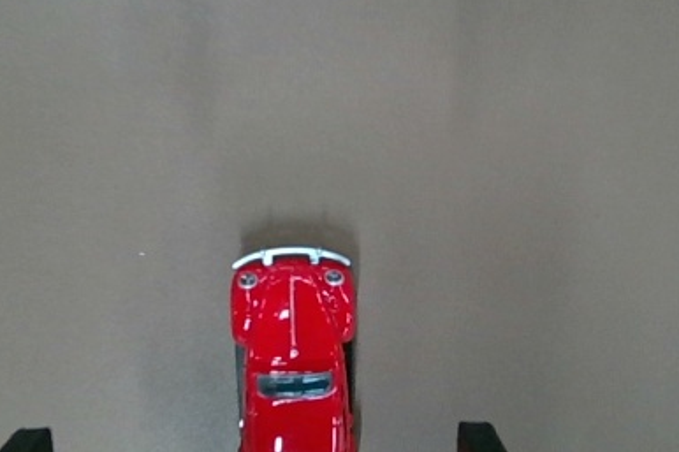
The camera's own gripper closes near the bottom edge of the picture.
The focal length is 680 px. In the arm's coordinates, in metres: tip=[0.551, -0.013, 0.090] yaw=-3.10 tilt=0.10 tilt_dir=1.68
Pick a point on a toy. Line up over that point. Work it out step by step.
Toy: pixel (294, 393)
Going straight down, the gripper lands at: (271, 317)
Gap right in the image ≈ 0.007 m
Gap up in the image ≈ -0.026 m
Image right, in the arm's axes = (cos(yaw), sin(yaw)) = (cos(-3.10), sin(-3.10)) = (-0.999, -0.042)
Image up, in the arm's axes = (-sin(yaw), cos(yaw)) = (0.042, -0.999)
Move = gap right * image right + gap up * image up = 0.007 * (-0.999, -0.042) + (-0.026) * (0.042, -0.999) = (-0.008, 0.026) m
Goal = tip + move = (0.551, -0.013) + (-0.008, 0.026) = (0.543, 0.013) m
Distance to move = sqrt((-0.008)^2 + 0.026^2) = 0.027 m
Lined up to begin with (within 0.02 m)? 0.027 >= 0.02, so no
